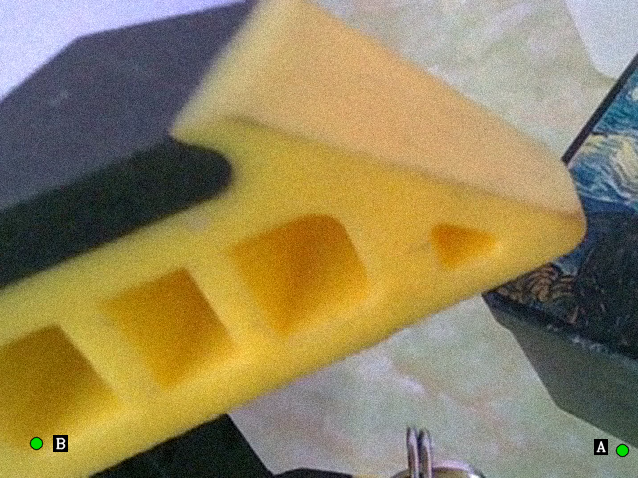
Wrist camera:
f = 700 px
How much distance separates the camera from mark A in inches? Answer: approx. 10.2 inches
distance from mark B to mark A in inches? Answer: approx. 9.9 inches
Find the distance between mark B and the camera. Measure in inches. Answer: approx. 2.4 inches
